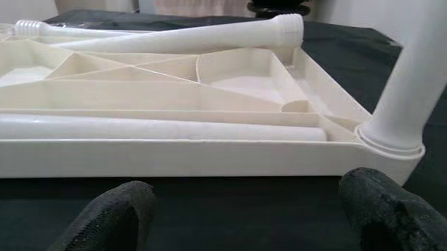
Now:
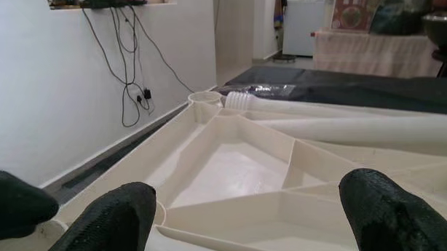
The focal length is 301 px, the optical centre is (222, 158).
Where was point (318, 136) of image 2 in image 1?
[100, 51]
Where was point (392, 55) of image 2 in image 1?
[222, 8]
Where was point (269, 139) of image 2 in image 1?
[56, 56]
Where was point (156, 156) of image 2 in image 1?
out of view
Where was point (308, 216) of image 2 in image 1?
[66, 96]
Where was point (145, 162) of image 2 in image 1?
out of view
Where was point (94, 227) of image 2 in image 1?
on the gripper
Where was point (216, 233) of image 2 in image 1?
out of view
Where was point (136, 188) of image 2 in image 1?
on the gripper
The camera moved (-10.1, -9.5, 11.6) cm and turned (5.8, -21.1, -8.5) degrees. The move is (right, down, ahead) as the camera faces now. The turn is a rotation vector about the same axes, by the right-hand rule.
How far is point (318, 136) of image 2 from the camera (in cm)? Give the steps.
Match in image 1: (100, 51)
Lens distortion: small
With the camera's turn undone = (100, 51) rotated by (-5.8, 21.1, 8.5) degrees = (231, 83)
Disparity in x = 231 − 318 = -87 px
Pixels from centre = 231 − 222 = 9 px
Depth = (focal length × move right − pixels from centre × move ahead) ÷ disparity = (301 × (-10.1) − 9 × 11.6) ÷ (-87) = (-3040.1 − 104.4) ÷ (-87) = -3144.5 ÷ (-87) = 36.1 cm
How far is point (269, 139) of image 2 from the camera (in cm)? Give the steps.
Match in image 1: (56, 56)
Lens distortion: small
With the camera's turn undone = (56, 56) rotated by (-5.8, 21.1, 8.5) degrees = (195, 86)
Disparity in x = 195 − 269 = -74 px
Pixels from centre = 195 − 222 = -27 px
Depth = (focal length × move right − pixels from centre × move ahead) ÷ disparity = (301 × (-10.1) − (-27) × 11.6) ÷ (-74) = (-3040.1 − (-313.2)) ÷ (-74) = -2726.9 ÷ (-74) = 36.9 cm
